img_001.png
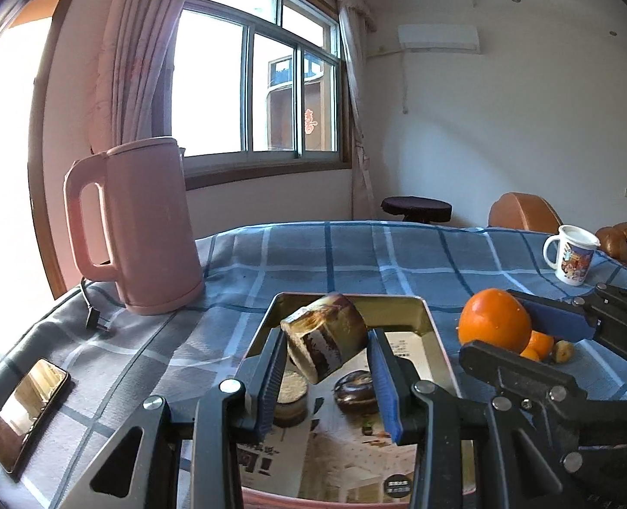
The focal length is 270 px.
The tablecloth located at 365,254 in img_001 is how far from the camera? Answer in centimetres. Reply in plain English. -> The range from the camera to the tablecloth located at 365,254 in img_001 is 42.2 centimeters.
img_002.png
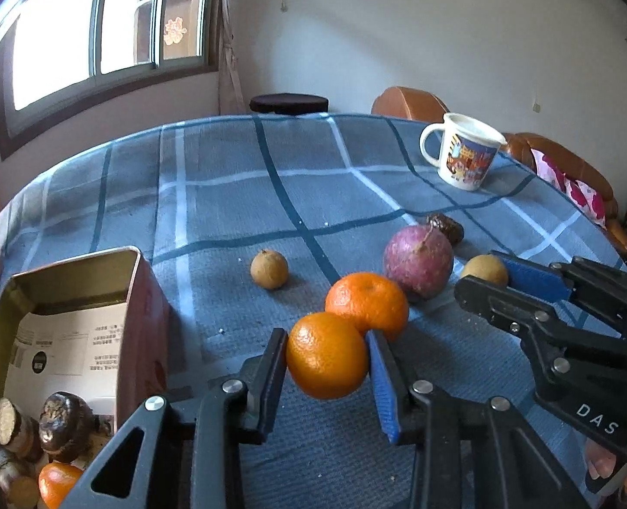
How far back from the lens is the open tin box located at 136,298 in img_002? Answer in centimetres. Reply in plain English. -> The open tin box located at 136,298 in img_002 has a depth from the camera of 10.9 centimeters.
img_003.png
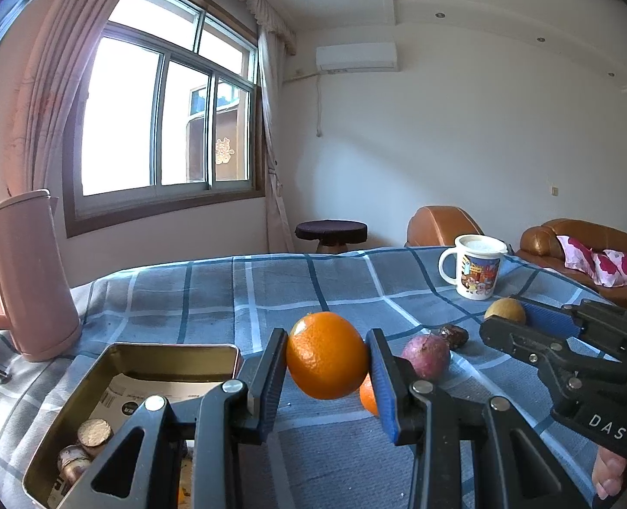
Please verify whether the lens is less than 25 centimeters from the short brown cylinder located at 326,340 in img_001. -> Yes
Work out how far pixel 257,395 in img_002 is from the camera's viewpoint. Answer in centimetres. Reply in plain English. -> Pixel 257,395 in img_002 is at a depth of 7.4 centimeters.
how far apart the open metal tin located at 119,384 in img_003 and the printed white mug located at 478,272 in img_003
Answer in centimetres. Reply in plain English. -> The estimated distance from the printed white mug located at 478,272 in img_003 to the open metal tin located at 119,384 in img_003 is 52.3 centimeters.
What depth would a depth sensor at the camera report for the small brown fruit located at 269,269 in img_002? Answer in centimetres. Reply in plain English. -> The small brown fruit located at 269,269 in img_002 has a depth from the camera of 16.8 centimeters.
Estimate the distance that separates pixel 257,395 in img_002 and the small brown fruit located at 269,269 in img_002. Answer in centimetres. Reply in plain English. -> Taking depth into account, pixel 257,395 in img_002 and the small brown fruit located at 269,269 in img_002 are 10.1 centimeters apart.
